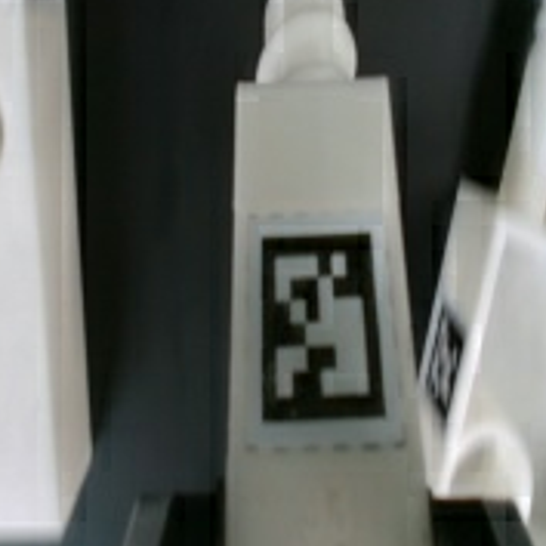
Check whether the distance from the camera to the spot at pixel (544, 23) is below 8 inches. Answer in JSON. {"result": true}
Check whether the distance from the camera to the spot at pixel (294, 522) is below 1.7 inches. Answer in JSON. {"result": false}
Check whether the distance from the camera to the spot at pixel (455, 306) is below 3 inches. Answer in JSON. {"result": false}
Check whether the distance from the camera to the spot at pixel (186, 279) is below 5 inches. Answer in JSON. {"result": false}
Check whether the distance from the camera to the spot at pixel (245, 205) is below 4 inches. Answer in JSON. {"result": true}
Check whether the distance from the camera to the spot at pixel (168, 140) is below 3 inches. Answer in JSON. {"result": false}
